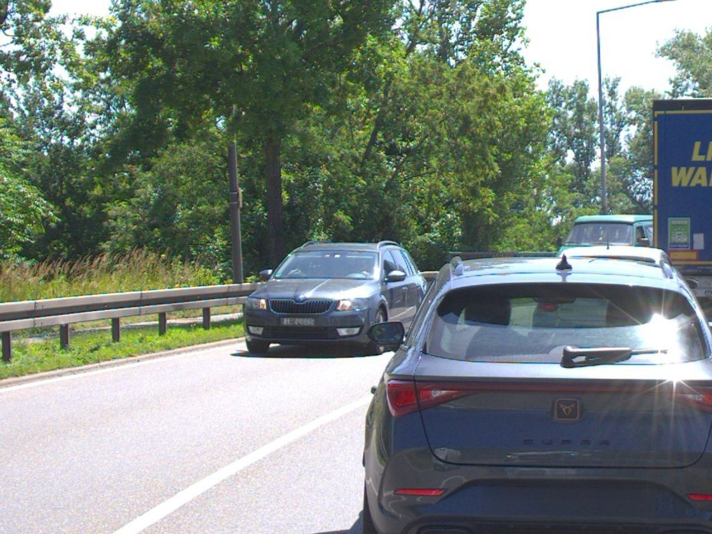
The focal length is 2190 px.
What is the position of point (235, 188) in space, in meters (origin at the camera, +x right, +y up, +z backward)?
(-2.75, 1.80, -50.43)

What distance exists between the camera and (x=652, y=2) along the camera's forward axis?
67023 mm

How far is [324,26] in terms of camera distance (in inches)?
1449

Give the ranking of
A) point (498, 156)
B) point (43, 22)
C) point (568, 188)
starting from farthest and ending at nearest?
point (568, 188), point (498, 156), point (43, 22)

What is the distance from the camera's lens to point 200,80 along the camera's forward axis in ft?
126

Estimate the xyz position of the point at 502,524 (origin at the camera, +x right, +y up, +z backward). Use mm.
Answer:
(572, -1002, -8555)

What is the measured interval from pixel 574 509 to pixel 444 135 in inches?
1762

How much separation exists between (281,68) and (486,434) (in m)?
28.4

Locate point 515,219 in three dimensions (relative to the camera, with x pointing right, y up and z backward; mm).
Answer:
(4326, 1291, -59524)

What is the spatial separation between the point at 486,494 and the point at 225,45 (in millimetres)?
27325

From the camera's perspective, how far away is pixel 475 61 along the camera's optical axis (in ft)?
197

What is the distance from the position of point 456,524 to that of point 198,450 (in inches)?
284

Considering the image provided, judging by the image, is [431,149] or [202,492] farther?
[431,149]

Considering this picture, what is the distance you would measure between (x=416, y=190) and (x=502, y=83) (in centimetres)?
332

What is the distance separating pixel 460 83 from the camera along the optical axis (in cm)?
5718

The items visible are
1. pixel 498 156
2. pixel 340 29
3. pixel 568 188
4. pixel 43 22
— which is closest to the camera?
pixel 43 22

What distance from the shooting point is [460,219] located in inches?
2473

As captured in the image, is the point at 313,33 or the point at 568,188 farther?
the point at 568,188

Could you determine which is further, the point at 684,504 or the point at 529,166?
the point at 529,166

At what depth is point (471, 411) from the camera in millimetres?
8665

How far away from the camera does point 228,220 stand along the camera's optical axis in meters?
50.9

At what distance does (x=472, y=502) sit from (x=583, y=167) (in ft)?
193

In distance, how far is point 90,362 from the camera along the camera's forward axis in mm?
24595
